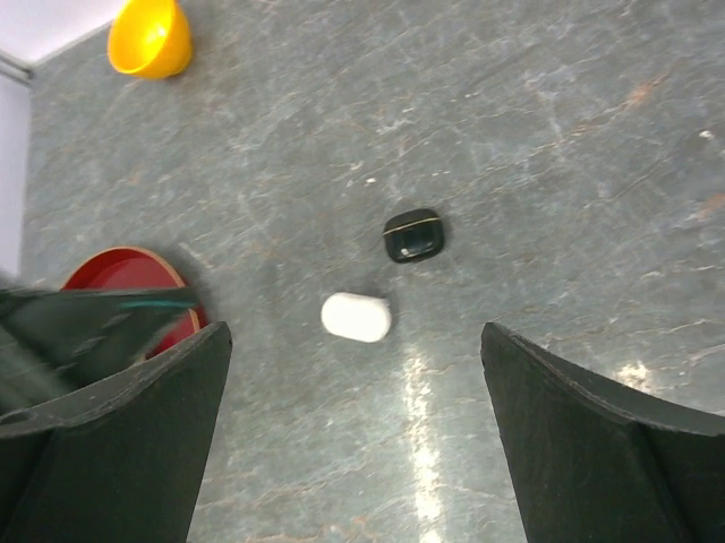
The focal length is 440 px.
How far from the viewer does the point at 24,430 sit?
65 mm

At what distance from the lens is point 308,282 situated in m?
0.45

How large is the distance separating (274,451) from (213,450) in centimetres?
8.0

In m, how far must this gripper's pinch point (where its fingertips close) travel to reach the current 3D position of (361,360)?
0.27

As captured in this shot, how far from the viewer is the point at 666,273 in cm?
31.7

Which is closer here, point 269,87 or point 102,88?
point 269,87

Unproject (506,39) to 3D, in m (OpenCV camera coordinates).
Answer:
(0.132, -0.210, 0.394)

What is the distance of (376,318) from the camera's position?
15.17 inches

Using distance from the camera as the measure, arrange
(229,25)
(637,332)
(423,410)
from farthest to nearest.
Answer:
(229,25)
(423,410)
(637,332)

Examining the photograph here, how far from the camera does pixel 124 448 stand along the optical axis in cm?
8.2

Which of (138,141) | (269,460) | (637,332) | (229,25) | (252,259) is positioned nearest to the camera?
(637,332)

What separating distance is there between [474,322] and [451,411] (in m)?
0.08

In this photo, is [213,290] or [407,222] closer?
[407,222]

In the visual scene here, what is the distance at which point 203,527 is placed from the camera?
0.46 m

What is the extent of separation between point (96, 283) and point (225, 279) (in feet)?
0.72

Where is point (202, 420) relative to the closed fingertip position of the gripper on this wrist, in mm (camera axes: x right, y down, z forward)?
(-42, 21, -26)

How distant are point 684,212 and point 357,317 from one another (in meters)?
0.26

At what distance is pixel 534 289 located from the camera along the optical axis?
1.162 feet

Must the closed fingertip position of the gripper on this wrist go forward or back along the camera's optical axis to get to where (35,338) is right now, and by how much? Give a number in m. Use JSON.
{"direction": "forward", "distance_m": 0.066}

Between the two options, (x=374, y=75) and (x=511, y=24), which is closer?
(x=511, y=24)

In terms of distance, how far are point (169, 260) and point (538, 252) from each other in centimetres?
41.7

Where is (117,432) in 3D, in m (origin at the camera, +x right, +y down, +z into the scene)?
(-0.044, 0.029, 0.080)

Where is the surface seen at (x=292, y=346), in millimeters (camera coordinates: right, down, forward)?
(-67, 74, 444)

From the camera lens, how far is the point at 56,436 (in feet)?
0.21

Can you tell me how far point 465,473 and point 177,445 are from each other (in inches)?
12.06

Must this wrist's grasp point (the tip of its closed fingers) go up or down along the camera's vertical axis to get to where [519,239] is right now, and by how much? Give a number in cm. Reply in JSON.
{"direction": "up", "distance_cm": 4.8}

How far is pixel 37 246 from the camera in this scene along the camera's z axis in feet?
2.18
